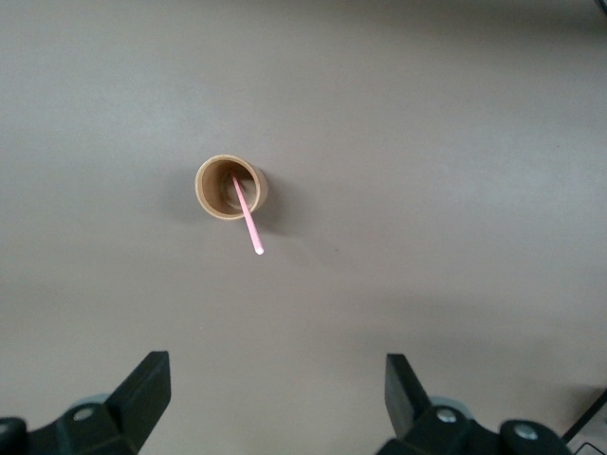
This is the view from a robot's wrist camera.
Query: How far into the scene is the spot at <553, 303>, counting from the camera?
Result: 61 cm
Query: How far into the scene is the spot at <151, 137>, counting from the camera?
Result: 57 cm
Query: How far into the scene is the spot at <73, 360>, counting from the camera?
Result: 61 cm
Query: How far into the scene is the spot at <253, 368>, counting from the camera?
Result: 61 cm
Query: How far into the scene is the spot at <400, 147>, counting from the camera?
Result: 58 cm
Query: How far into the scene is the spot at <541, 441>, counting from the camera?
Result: 9 cm
